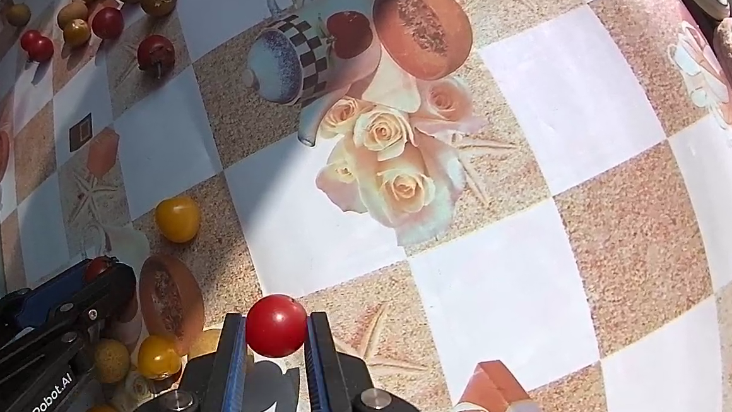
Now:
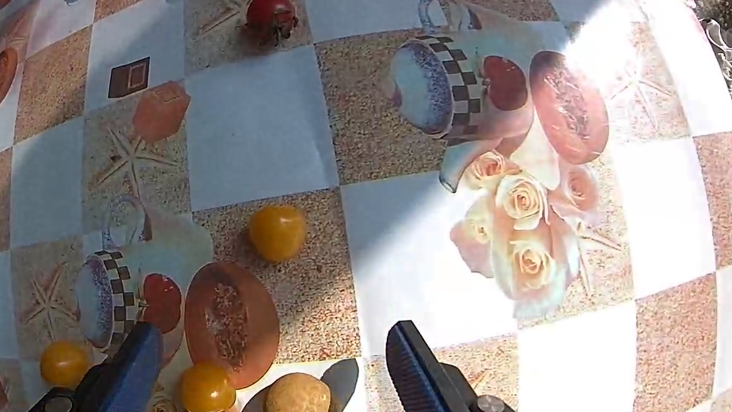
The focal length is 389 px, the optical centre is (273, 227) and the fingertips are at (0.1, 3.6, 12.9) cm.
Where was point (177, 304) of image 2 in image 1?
[133, 296]
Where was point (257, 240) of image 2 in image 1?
[162, 229]
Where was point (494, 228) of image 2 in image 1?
[358, 166]
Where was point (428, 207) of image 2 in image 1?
[294, 165]
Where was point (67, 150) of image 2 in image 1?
[51, 200]
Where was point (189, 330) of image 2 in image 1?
[145, 314]
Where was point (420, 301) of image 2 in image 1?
[304, 249]
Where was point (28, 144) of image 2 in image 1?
[26, 203]
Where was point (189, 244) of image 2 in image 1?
[134, 246]
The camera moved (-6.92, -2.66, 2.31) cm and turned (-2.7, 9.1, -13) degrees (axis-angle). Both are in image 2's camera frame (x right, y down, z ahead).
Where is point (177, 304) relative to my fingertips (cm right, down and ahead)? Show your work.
In image 1: (133, 296)
Lens distortion: small
Without the rotation = (133, 296) rotated by (2.7, -9.1, 13) degrees = (49, 239)
Parallax in x = 49 - 177 = -128 px
Pixels from centre = 49 - 273 = -224 px
Depth = (focal length * move right - pixels from centre * move ahead) / parallax = (389 * (-6.92) - (-224) * 2.31) / (-128) = (-2691.88 - (-517.44)) / (-128) = -2174.44 / (-128) = 17.0 cm
Right of the camera ≈ -4.3 cm
Down from the camera ≈ 3.5 cm
From the fingertips = (right, down, depth) - fingertips = (-4.3, 3.5, 17.0) - (0.1, 3.6, 12.9) = (-4.4, -0.1, 4.1) cm
Would closing now pinch that exact spot? no
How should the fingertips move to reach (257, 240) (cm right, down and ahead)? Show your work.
In image 1: (162, 229)
Lens distortion: small
Without the rotation = (162, 229) rotated by (2.7, -9.1, 13) degrees = (96, 176)
Parallax in x = 96 - 257 = -161 px
Pixels from centre = 96 - 273 = -177 px
Depth = (focal length * move right - pixels from centre * move ahead) / parallax = (389 * (-6.92) - (-177) * 2.31) / (-161) = (-2691.88 - (-408.87)) / (-161) = -2283.01 / (-161) = 14.2 cm
Right of the camera = (x - centre x) * depth / focal length = (257 - 273) * 14.2 / 389 = -0.6 cm
Down from the camera = (y - centre y) * depth / focal length = (240 - 227) * 14.2 / 389 = 0.5 cm
From the fingertips = (right, down, depth) - fingertips = (-0.6, 0.5, 14.2) - (0.1, 3.6, 12.9) = (-0.7, -3.1, 1.3) cm
Would closing now pinch that exact spot? no
